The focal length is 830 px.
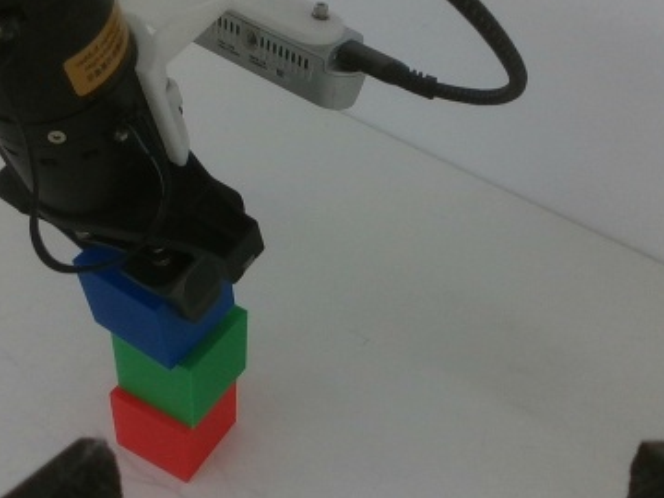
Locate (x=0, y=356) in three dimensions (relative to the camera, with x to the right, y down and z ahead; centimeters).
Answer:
(-21.4, 7.0, 54.1)

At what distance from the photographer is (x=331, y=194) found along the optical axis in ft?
2.259

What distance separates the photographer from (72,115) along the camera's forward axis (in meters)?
0.261

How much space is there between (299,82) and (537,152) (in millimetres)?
413

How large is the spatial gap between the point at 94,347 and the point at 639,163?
1.379 feet

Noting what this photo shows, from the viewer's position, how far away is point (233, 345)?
1.458 ft

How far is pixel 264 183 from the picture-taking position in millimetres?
688

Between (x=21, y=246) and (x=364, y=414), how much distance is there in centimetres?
28.0

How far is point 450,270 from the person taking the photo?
640mm

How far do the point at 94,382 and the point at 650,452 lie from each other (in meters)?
0.473

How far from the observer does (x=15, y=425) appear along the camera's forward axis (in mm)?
511

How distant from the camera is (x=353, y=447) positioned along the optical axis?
51.9cm

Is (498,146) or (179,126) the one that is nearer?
(179,126)

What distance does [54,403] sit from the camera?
0.523m

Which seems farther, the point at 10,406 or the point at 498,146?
the point at 498,146

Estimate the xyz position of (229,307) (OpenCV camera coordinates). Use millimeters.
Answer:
(-53, 30, 430)

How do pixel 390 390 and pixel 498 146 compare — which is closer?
pixel 390 390

